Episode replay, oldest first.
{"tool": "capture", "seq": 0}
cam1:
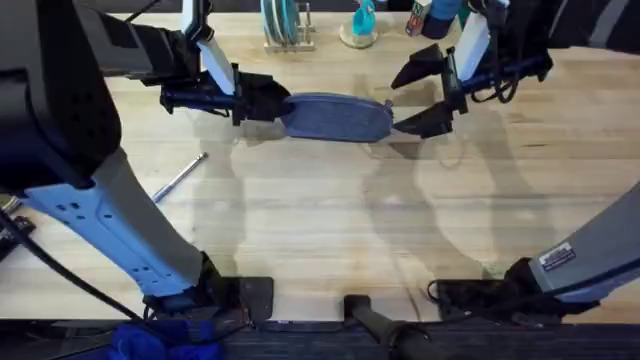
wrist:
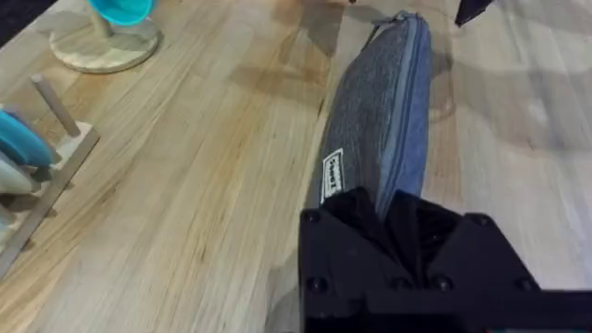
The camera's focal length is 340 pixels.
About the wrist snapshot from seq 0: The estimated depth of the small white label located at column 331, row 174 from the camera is 23.4 cm.
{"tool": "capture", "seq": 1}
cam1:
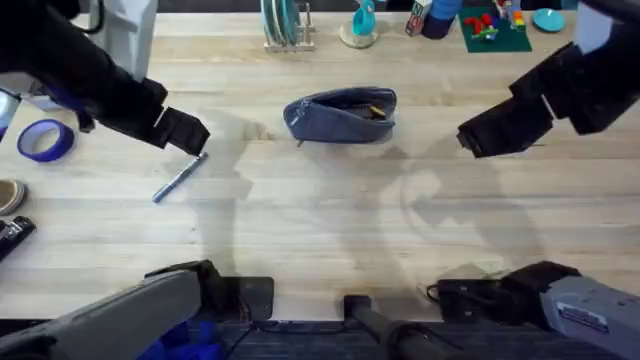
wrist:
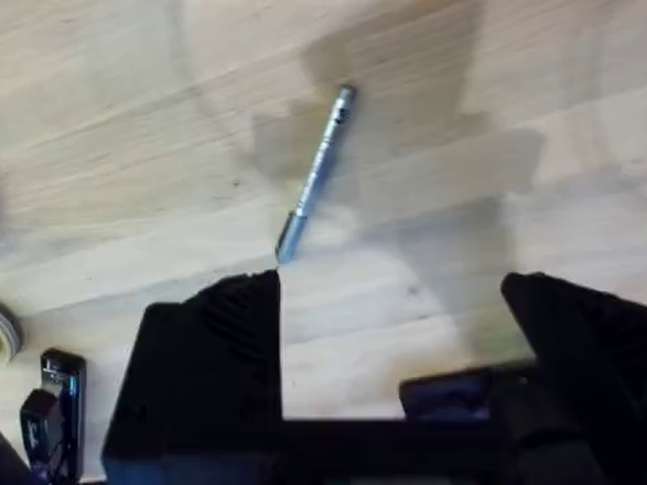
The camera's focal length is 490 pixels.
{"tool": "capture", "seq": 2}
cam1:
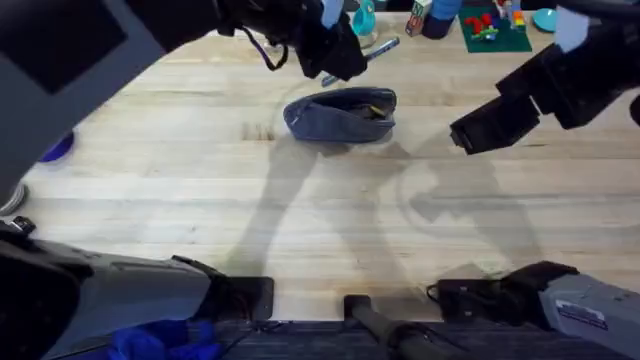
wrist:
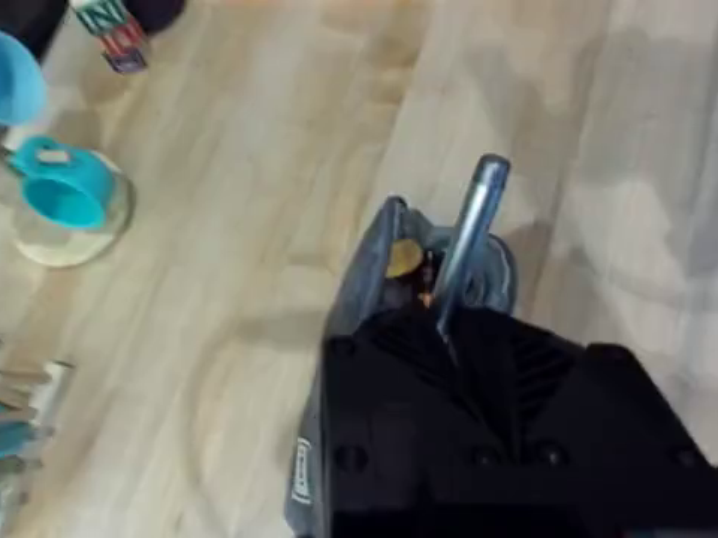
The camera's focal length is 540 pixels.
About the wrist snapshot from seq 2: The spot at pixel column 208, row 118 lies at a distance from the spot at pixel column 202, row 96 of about 2.2 cm.
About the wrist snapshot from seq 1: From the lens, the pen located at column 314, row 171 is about 35.1 cm away.
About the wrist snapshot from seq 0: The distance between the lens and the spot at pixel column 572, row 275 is 26.1 cm.
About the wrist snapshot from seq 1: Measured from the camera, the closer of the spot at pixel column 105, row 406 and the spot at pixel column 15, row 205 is the spot at pixel column 15, row 205.
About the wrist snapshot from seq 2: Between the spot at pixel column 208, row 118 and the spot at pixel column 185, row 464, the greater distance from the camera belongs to the spot at pixel column 208, row 118.
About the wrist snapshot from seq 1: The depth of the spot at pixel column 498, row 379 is 41.3 cm.
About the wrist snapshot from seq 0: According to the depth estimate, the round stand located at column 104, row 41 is 33.8 cm from the camera.
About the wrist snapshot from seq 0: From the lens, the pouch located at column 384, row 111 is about 22.2 cm away.
